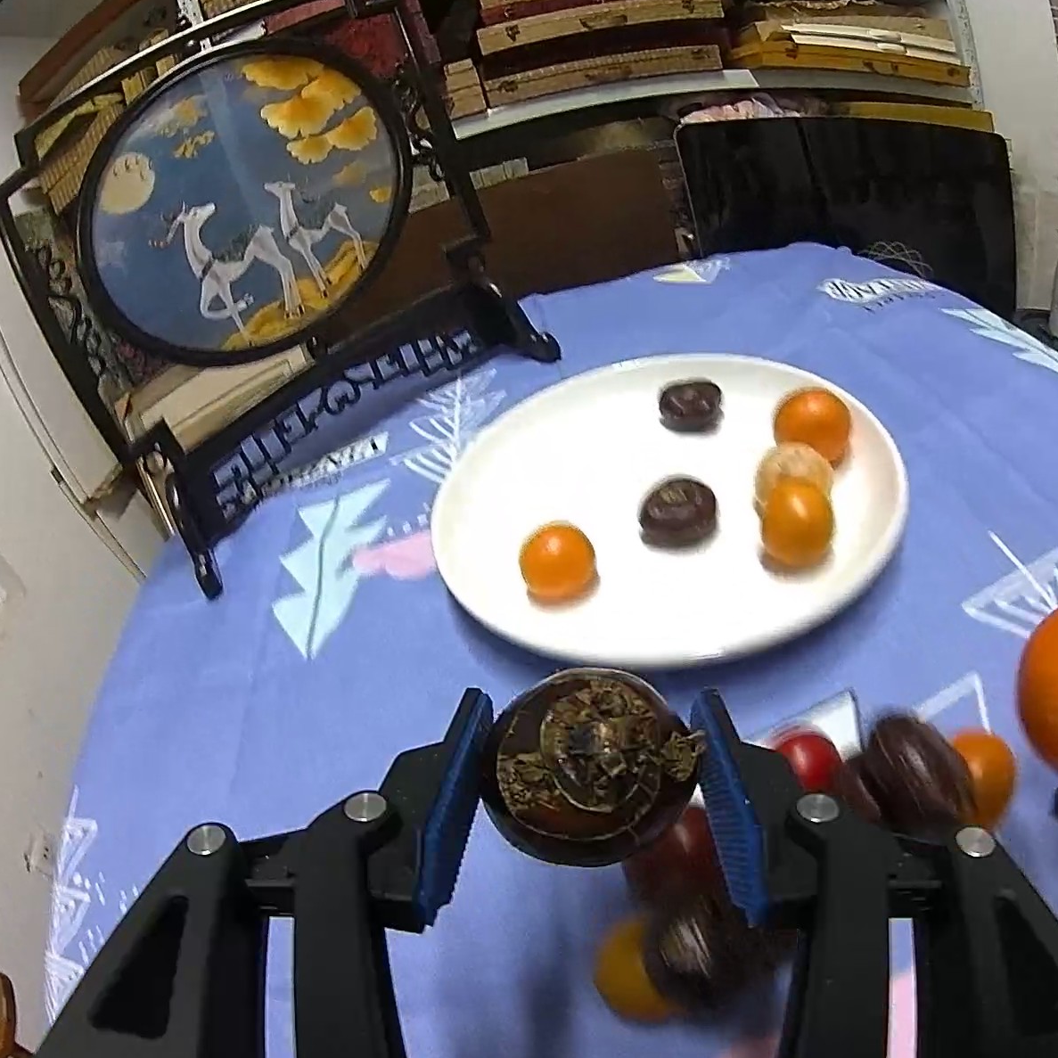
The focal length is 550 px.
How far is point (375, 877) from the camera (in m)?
0.06
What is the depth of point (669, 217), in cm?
103.2
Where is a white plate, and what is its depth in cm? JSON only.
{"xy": [579, 455], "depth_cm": 35.5}
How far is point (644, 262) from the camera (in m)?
1.10
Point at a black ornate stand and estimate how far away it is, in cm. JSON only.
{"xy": [455, 325], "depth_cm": 49.8}
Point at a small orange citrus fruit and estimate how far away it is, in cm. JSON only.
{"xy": [798, 523], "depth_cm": 23.0}
